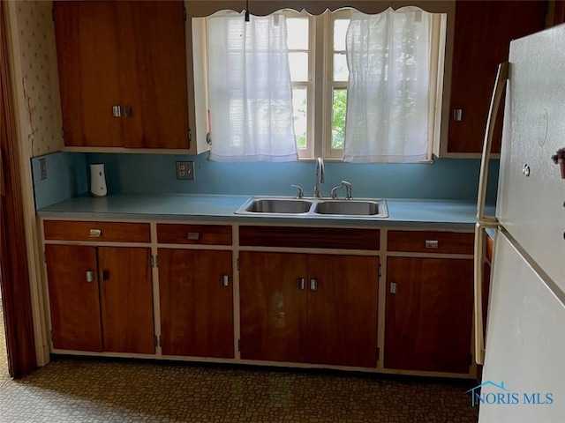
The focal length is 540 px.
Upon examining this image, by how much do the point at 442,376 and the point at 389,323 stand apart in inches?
15.7

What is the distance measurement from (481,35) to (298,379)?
196cm

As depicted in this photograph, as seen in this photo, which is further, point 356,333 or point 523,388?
point 356,333

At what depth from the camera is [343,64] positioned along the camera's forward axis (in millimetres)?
3084

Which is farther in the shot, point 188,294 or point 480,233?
point 188,294

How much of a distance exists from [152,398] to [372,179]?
1698mm

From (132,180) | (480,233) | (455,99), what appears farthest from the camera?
(132,180)

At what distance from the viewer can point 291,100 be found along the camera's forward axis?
3.04 m

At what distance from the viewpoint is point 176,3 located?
277 centimetres

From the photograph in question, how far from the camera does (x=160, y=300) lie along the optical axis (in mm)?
2869

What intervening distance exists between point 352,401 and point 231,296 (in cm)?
80

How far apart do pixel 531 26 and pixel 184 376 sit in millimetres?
2477

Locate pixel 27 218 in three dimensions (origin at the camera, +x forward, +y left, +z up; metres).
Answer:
(2.79, 1.32, -0.03)

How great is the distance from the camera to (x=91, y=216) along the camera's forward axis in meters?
2.79

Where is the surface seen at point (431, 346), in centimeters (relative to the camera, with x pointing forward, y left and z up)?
(273, -76, -69)

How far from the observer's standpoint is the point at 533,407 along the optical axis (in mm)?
1151

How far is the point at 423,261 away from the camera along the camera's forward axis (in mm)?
2635

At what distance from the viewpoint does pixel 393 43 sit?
9.44ft

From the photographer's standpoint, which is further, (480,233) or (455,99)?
(455,99)

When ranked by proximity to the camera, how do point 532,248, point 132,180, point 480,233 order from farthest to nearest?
point 132,180, point 480,233, point 532,248

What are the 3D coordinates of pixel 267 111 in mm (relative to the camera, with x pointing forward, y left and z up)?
(3057, 83, 569)

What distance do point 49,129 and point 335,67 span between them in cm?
163

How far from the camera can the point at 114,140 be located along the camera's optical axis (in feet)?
9.84
